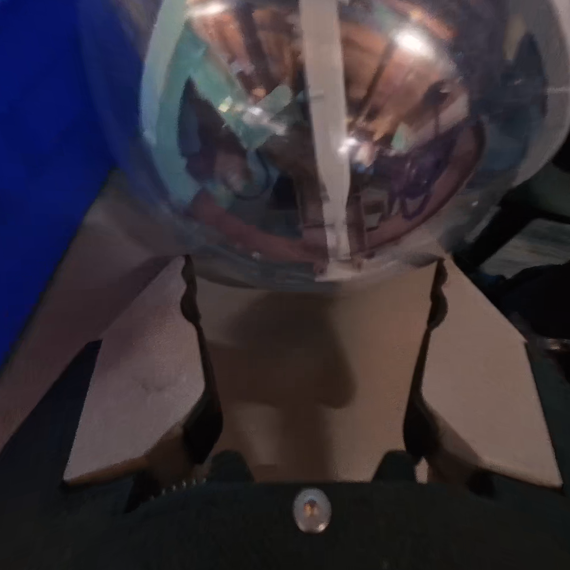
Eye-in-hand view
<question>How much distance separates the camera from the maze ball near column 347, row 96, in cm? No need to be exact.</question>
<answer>7 centimeters</answer>
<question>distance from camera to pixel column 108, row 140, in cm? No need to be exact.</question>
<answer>18 centimeters</answer>
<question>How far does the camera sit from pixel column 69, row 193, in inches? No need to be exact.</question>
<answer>6 inches</answer>
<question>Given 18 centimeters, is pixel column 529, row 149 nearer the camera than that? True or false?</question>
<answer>true</answer>
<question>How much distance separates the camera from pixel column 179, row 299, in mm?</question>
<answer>104 millimeters</answer>
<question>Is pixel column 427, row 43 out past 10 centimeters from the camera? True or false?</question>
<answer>false</answer>
